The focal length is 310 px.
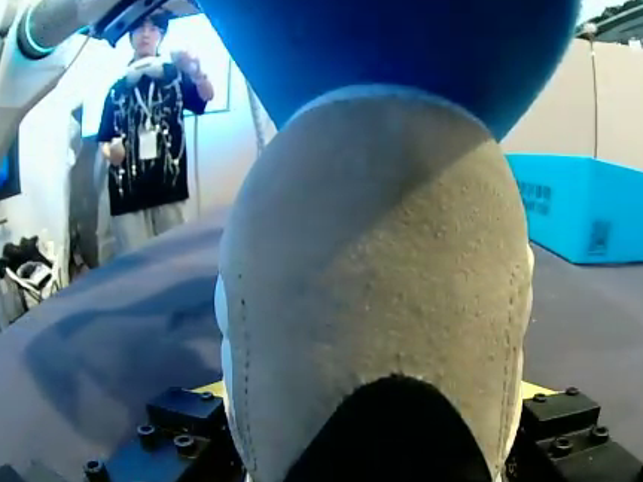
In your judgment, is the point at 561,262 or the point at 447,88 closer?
the point at 447,88

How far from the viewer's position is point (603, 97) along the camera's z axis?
4.118ft

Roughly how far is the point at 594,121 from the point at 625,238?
1.879 metres

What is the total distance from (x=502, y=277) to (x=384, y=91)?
4.7 cm

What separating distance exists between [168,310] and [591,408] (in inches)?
11.05

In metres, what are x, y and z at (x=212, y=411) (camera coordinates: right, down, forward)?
(-0.032, 0.045, 0.073)

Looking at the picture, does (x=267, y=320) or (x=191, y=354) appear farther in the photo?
(x=191, y=354)

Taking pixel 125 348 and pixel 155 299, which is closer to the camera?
pixel 125 348

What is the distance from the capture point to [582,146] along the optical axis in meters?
1.426

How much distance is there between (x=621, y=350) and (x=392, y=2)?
0.802ft

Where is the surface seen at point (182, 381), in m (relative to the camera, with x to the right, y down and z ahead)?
(-0.083, 0.078, 0.155)

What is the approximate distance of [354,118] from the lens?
0.061 meters

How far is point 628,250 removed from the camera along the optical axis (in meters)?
0.283

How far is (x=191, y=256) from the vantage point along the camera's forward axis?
39.2 centimetres

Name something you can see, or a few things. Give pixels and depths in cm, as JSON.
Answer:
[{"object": "shoe", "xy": [377, 298], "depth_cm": 5.5}]

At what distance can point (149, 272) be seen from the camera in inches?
13.19

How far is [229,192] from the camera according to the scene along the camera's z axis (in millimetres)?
1911

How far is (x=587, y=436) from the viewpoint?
0.045 m
